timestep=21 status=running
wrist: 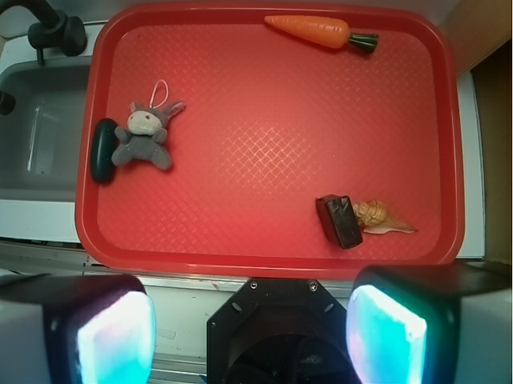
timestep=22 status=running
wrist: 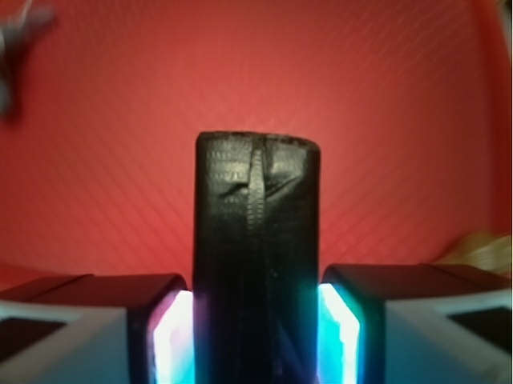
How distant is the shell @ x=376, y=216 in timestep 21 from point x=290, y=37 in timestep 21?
0.237 m

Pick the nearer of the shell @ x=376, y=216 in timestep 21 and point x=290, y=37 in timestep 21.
The shell @ x=376, y=216 in timestep 21

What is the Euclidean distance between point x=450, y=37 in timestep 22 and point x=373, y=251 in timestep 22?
0.181 m

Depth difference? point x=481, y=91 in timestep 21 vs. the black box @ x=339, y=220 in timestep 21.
0.041 m

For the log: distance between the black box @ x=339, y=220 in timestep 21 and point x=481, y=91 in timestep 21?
0.260 m

